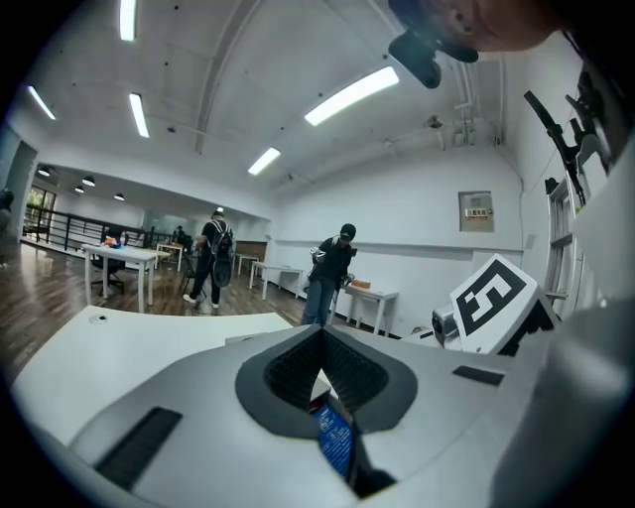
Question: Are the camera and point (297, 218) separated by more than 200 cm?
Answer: yes

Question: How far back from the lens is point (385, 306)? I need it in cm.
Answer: 213.7 cm

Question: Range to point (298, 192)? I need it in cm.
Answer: 400.7 cm

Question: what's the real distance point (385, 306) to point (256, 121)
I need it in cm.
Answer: 389.8 cm

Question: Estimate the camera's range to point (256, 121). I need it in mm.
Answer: 2115 mm

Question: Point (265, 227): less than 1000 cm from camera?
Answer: yes

